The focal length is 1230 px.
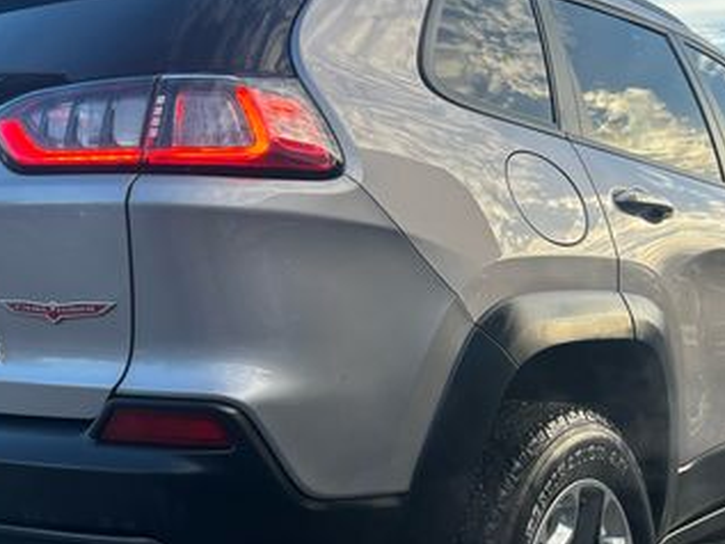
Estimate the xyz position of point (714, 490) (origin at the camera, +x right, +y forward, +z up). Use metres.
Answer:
(0.96, 3.37, -0.60)

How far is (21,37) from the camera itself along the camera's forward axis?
2470mm

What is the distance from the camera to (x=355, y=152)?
219cm

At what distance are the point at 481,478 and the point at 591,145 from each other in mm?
968

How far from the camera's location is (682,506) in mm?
3189

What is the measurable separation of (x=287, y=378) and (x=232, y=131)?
0.43m

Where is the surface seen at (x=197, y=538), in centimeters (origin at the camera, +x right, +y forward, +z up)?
(-27, 197, -43)

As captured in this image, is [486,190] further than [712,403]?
No

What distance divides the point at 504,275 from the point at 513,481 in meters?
0.40

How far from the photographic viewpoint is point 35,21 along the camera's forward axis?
2507mm

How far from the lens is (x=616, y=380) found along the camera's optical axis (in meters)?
2.89

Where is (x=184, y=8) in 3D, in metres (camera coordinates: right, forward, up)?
(-0.33, 2.30, 0.49)

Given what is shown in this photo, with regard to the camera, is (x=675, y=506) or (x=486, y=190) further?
(x=675, y=506)

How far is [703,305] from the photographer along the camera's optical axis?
3.23 meters

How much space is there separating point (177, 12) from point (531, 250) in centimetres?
84

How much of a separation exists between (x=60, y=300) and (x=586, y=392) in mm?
1287

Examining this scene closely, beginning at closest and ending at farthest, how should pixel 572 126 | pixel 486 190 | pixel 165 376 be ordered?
pixel 165 376, pixel 486 190, pixel 572 126

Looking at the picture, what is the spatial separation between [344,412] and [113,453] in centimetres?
39

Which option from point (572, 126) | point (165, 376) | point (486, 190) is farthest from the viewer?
point (572, 126)

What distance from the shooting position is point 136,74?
2190mm

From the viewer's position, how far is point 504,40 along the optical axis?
9.29 feet

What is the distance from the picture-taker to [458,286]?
2.29 m

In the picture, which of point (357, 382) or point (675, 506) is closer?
point (357, 382)
